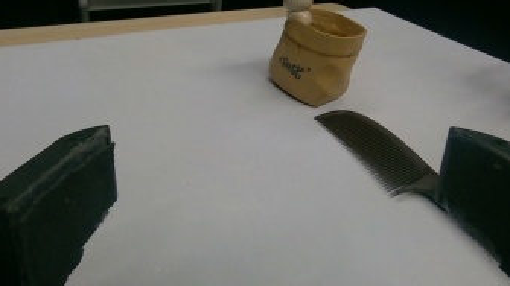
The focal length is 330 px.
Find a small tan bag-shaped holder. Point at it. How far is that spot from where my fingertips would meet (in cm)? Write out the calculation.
Where the fingertips would meet: at (276, 134), depth ≈ 11.2 cm
Small tan bag-shaped holder: at (317, 50), depth ≈ 30.0 cm
Forward = object depth - fingertip depth = 30.0 - 11.2 = 18.8 cm
Right of the fingertips ≈ 5.5 cm
Down from the fingertips ≈ -6.5 cm
Distance = √(forward² + right² + down²) = √(18.8² + 5.5² + (-6.5)²) = 20.6 cm
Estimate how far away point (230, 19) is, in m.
0.573
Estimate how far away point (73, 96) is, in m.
0.283
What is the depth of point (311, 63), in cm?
30.9
